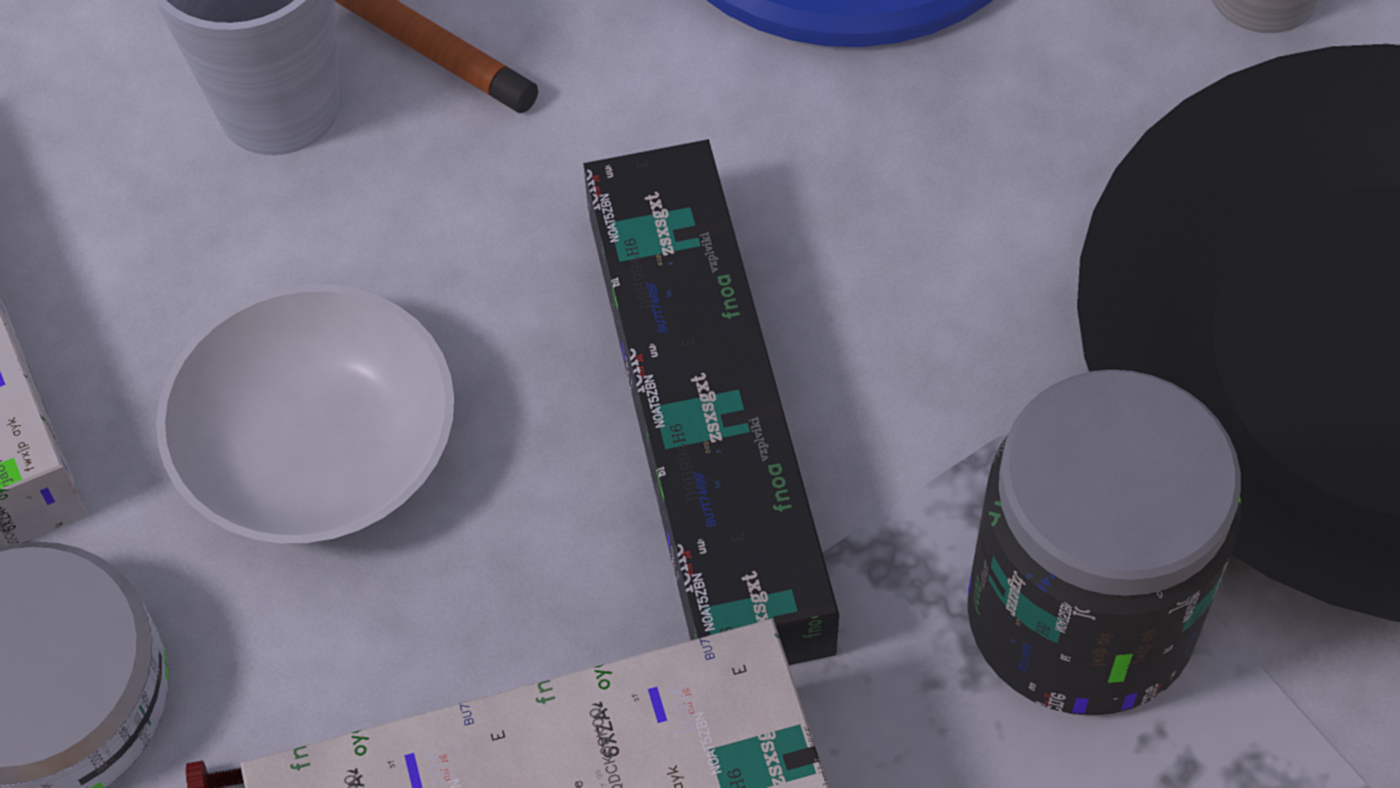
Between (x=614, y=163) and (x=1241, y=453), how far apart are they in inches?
9.59

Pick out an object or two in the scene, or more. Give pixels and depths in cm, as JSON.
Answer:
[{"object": "bowl", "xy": [305, 413], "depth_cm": 86.5}, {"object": "bolt", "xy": [211, 780], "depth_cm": 79.2}]

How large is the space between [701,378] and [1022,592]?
0.479 ft

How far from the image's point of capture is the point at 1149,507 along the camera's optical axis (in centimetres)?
72.7

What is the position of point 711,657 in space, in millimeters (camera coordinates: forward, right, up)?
(754, 4, -81)

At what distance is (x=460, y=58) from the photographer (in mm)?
932

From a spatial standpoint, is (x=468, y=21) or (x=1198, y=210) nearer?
(x=1198, y=210)

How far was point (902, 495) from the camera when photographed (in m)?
0.849

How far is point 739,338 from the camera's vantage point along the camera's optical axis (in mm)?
841

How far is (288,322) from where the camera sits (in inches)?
34.23

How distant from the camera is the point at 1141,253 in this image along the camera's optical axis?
0.878m

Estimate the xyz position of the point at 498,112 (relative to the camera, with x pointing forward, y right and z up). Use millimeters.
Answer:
(934, -77, 108)

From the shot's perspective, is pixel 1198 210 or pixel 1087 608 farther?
pixel 1198 210

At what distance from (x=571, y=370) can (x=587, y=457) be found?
0.118 feet

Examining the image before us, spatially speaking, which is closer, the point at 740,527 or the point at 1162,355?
the point at 740,527

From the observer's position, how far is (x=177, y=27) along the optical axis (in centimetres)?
85.5

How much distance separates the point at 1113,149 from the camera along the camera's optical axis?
0.920m

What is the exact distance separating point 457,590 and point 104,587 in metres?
0.117
